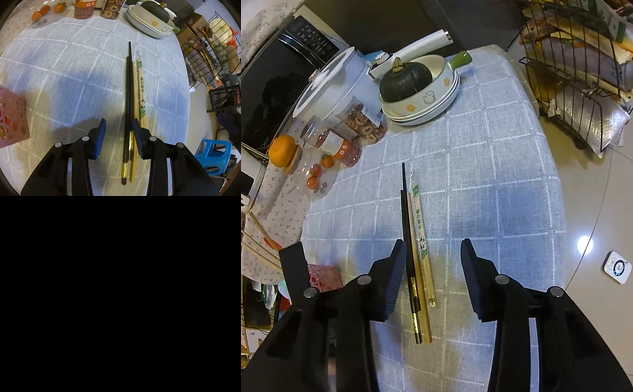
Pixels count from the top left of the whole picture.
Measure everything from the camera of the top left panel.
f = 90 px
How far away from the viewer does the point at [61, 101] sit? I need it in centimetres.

11.9 centimetres.

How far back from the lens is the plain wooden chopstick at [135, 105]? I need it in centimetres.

15.7 centimetres.

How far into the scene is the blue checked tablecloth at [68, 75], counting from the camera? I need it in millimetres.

130 millimetres.

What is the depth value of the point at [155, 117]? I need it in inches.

6.7 inches.

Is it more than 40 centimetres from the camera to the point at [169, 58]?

No.

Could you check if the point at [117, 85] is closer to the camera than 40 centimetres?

Yes.

